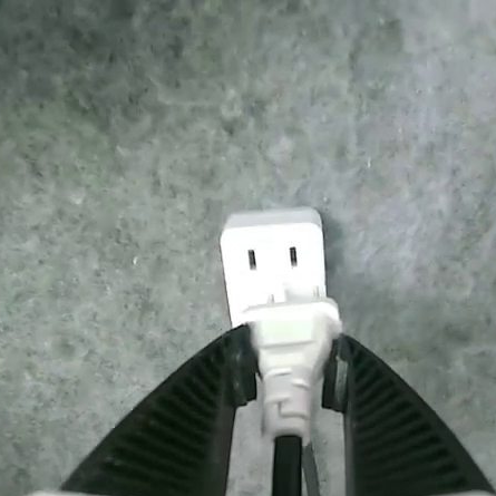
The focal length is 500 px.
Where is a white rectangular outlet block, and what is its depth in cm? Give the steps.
Pixel: (272, 248)
Edges: (225, 271), (323, 257)
Apparent size = √((323 − 225)² + (271 − 257)²) = 99 px
True size ≈ 2.8 cm
Depth = focal length × true size ÷ apparent size = 500 × 2.8 ÷ 99 = 14.1 cm
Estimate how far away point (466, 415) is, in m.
0.198
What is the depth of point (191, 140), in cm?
15.2
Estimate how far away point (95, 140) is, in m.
0.150
